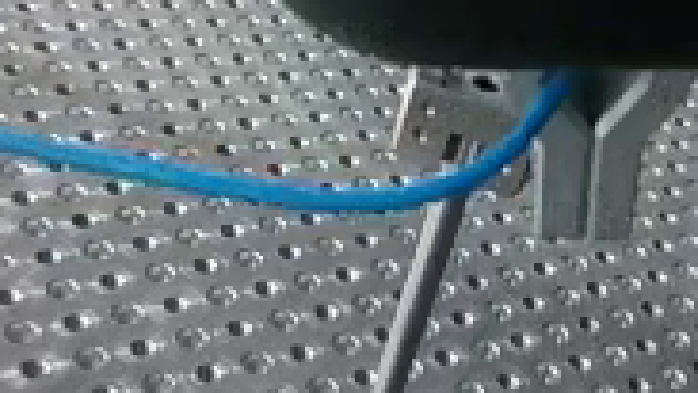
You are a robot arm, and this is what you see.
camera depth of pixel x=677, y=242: 43 cm
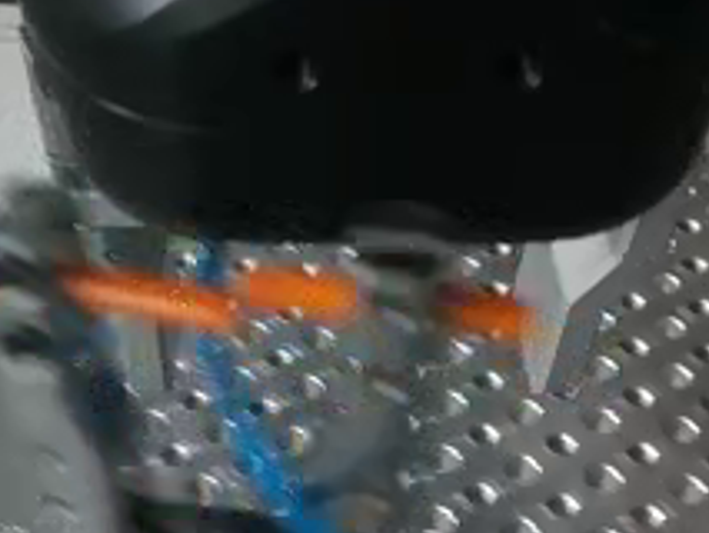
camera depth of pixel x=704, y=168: 37 cm
